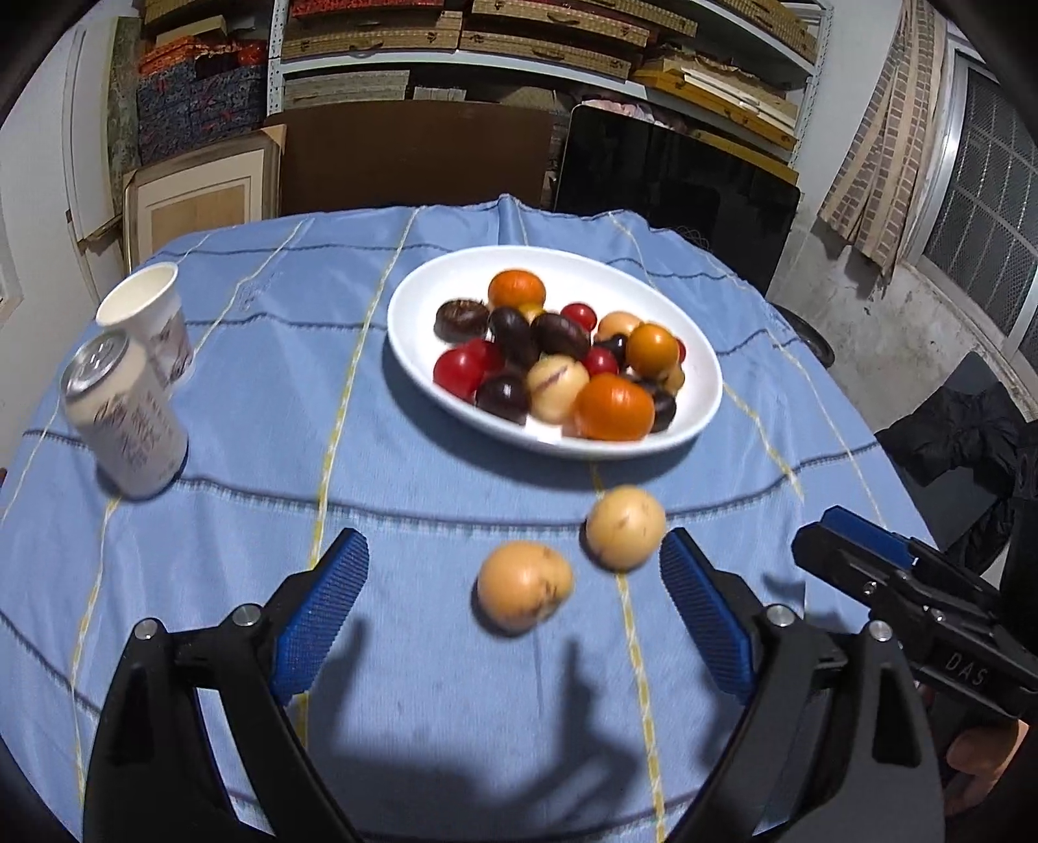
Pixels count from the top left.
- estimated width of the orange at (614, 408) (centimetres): 4.6
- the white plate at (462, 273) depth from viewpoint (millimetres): 334
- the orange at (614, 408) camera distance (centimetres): 20.9
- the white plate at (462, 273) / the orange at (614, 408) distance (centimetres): 20.3
